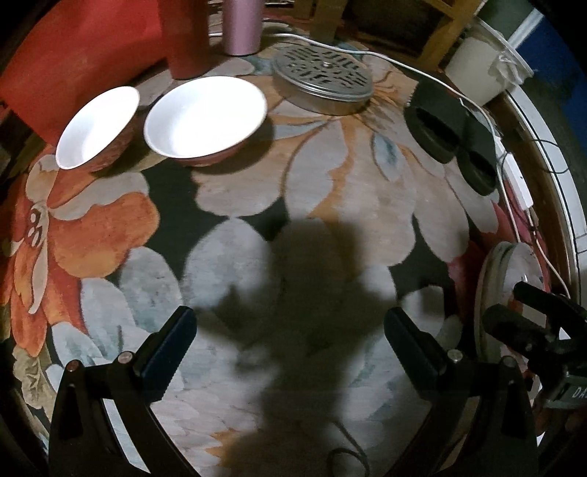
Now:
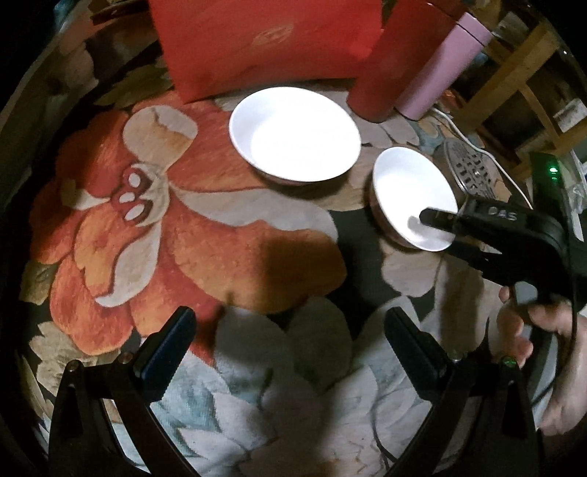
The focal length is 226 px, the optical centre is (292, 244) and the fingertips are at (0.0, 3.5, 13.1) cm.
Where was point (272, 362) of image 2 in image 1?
[117, 319]
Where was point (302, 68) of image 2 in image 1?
[114, 75]
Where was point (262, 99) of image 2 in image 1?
[79, 118]
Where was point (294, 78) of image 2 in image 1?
[113, 85]
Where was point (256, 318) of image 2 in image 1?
[99, 282]
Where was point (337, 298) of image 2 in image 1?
[154, 243]
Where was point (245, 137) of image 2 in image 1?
[75, 151]
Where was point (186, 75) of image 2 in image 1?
[42, 127]
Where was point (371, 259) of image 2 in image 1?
[183, 195]
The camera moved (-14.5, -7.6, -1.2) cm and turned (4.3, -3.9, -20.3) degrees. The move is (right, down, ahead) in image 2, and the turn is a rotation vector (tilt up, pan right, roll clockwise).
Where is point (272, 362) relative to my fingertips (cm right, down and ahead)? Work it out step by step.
Match in image 1: (117, 319)
Lens distortion: too large to triangulate
Depth ≈ 16.9 cm
Right of the camera ≈ -1.6 cm
Down from the camera ≈ 9.7 cm
Offset = (right, down, depth) − fingertips = (-1.6, 9.7, 16.9) − (0.0, 3.5, 13.1) = (-1.6, 6.2, 3.8) cm
Would the fingertips close on that exact spot? no
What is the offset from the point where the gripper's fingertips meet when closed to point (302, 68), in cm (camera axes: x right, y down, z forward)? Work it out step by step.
Match in image 1: (114, 75)
Lens distortion: too large to triangulate
Depth ≈ 21.2 cm
Right of the camera ≈ 1.1 cm
Down from the camera ≈ -21.4 cm
Offset = (right, down, depth) − fingertips = (1.1, -21.4, 21.2) − (0.0, 3.5, 13.1) = (1.1, -24.9, 8.1) cm
Would the fingertips close on that exact spot? no
